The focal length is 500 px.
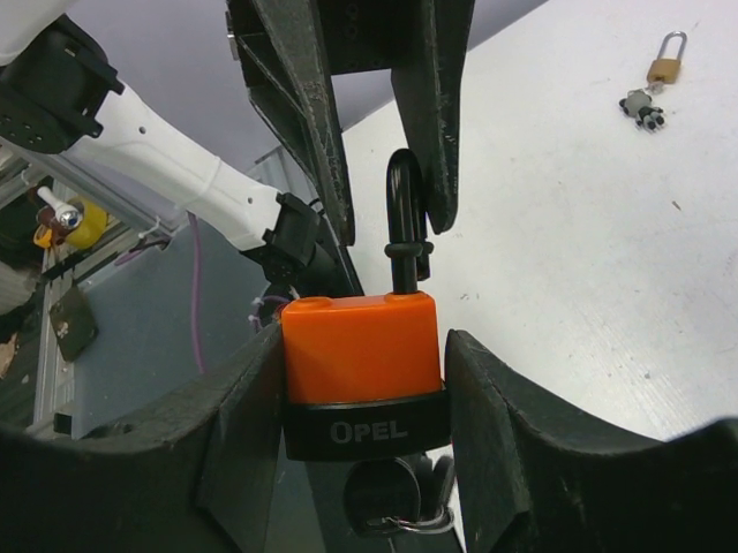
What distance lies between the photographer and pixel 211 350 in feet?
2.320

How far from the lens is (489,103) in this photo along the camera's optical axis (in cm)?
68.2

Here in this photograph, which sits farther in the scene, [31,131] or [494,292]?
[494,292]

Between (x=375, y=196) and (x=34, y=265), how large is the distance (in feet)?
7.855

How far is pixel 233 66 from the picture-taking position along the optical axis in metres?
0.707

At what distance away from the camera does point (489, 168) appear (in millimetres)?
634

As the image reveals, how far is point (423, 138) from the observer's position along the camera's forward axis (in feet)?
0.504

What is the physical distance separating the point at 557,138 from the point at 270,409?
59.0cm

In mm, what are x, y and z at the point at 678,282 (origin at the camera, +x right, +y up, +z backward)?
(299, -6, -475)

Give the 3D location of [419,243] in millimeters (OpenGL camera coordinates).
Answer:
(14, 9, -141)

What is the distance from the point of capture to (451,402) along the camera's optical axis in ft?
0.423

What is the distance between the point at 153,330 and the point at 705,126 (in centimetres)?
78.4

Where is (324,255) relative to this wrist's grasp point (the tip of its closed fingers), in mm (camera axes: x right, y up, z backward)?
(-54, 44, -469)

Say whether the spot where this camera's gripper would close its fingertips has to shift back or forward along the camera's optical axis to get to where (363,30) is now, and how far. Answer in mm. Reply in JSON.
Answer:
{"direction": "forward", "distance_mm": 31}

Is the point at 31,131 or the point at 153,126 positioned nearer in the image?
the point at 31,131

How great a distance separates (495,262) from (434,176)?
17.33 inches

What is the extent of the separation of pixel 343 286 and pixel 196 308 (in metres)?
0.260

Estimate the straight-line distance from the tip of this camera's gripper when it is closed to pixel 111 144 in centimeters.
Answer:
38.4

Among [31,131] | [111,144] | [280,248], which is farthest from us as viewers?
[280,248]

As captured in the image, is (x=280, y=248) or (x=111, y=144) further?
(x=280, y=248)

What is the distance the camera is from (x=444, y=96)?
0.143 meters

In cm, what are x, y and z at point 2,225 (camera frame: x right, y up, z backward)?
(-97.8, 13.7, -133.9)

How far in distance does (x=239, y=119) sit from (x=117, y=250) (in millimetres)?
347

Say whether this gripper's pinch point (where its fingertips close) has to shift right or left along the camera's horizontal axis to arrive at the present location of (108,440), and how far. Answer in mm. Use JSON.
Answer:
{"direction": "left", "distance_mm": 32}

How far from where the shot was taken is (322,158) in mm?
142

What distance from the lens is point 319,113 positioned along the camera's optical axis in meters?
0.139

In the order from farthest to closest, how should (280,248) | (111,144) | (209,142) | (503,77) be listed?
1. (209,142)
2. (503,77)
3. (280,248)
4. (111,144)
